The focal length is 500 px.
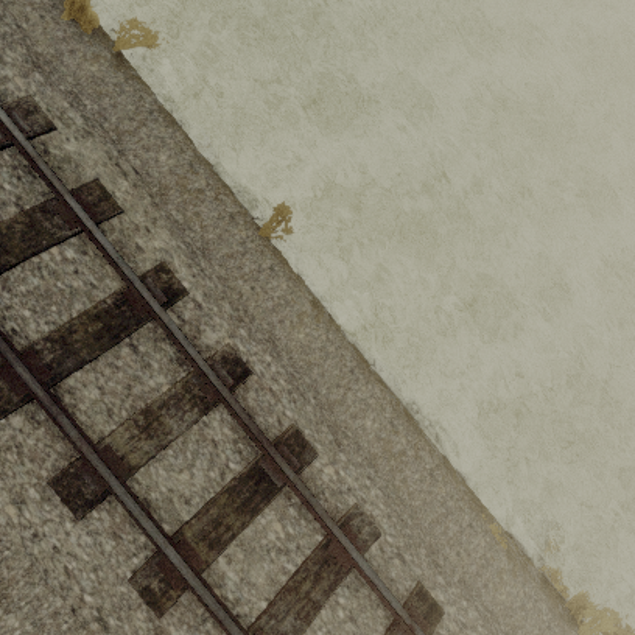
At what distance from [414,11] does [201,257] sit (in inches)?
360

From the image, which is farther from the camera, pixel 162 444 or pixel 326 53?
pixel 326 53

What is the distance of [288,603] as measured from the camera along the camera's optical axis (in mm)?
6536

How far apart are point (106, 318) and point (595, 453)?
31.8ft

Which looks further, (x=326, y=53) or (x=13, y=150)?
(x=326, y=53)

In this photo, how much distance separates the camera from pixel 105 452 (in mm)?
6198

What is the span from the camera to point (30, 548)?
19.5 feet

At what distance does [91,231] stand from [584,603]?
9.67m

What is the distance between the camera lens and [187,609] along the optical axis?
6.22 meters

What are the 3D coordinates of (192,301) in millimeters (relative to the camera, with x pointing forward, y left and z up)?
(6963, 1670, 257)

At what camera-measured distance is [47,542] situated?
19.5ft

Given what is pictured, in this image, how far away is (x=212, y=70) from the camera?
368 inches

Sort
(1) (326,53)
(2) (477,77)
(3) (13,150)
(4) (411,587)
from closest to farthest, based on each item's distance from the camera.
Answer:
(3) (13,150) < (4) (411,587) < (1) (326,53) < (2) (477,77)

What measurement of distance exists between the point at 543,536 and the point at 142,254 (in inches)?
331

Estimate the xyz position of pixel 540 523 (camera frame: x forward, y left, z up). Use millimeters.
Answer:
(9454, -4239, -3839)

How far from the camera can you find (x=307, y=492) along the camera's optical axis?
6714 mm

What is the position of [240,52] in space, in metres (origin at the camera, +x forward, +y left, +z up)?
(9.65, 1.52, 5.33)

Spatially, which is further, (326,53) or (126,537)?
(326,53)

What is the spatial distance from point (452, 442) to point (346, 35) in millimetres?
9025

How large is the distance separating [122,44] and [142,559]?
738 centimetres

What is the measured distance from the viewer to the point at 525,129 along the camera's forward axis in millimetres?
12091

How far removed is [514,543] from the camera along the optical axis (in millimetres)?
8590

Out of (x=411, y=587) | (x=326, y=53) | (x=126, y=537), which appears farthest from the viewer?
(x=326, y=53)
